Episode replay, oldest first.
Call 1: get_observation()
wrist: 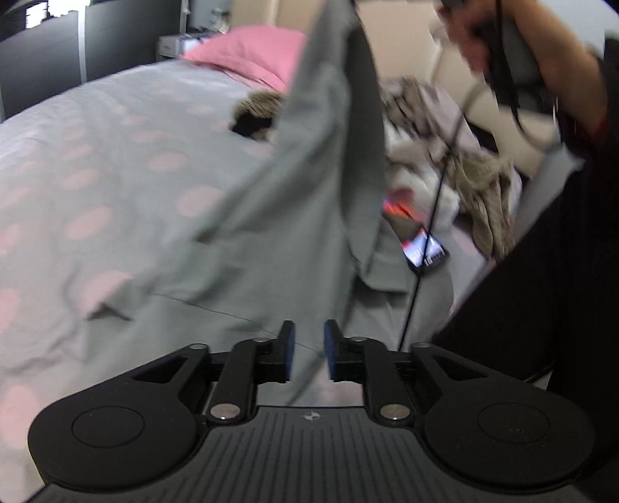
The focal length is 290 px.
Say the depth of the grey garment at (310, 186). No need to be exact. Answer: 30 centimeters.
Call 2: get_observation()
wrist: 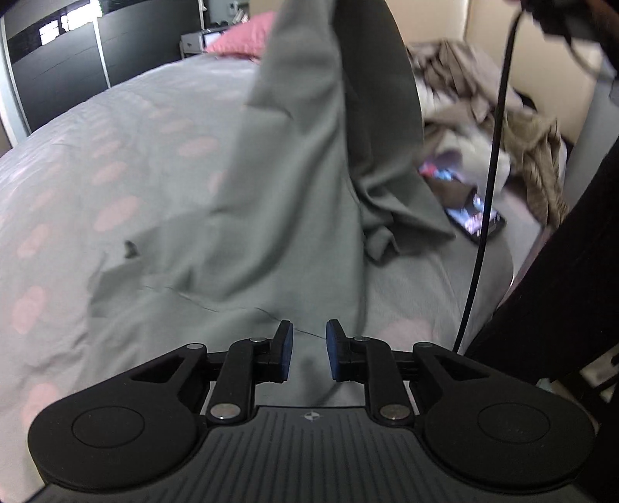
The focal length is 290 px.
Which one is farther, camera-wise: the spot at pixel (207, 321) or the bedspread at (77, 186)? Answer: The bedspread at (77, 186).
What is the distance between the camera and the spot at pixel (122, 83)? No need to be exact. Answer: 103 centimeters.
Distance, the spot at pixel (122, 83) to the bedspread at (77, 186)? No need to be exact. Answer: 114 centimeters.
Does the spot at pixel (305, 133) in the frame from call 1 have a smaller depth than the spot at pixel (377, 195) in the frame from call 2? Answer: No.
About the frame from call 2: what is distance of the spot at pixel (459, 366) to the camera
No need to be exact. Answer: 8 centimeters.
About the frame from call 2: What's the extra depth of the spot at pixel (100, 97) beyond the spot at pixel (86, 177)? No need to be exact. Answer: 51 centimeters.
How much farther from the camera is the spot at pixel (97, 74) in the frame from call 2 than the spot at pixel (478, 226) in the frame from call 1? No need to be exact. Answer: 104 centimeters.
